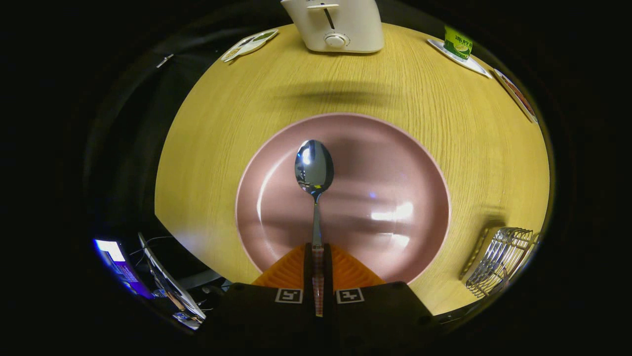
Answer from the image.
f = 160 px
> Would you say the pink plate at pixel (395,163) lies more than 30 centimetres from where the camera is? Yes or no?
No
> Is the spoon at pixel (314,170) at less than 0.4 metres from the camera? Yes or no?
Yes
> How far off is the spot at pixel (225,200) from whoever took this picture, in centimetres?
Estimated at 19.3 centimetres.
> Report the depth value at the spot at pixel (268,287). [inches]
The depth is 2.5 inches.
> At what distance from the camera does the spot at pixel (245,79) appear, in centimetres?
Roughly 21.3 centimetres.
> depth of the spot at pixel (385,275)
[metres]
0.132 metres from the camera.
